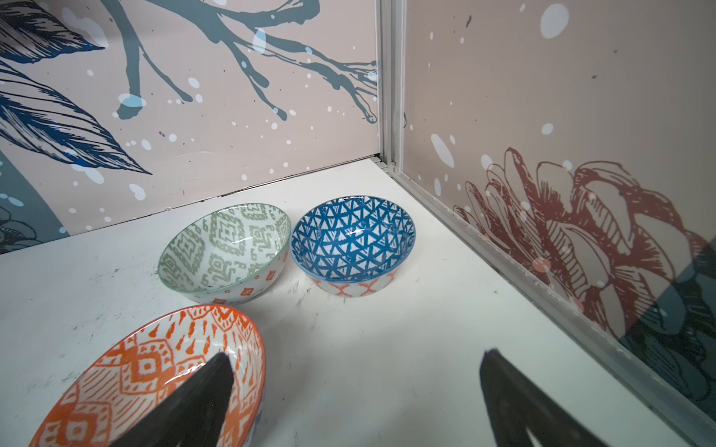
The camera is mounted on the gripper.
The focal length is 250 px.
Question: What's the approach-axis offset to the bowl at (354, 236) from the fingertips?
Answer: 18.7 cm.

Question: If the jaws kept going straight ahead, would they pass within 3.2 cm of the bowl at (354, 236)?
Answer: No.

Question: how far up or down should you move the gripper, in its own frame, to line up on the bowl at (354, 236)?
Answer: Down: 5.8 cm.

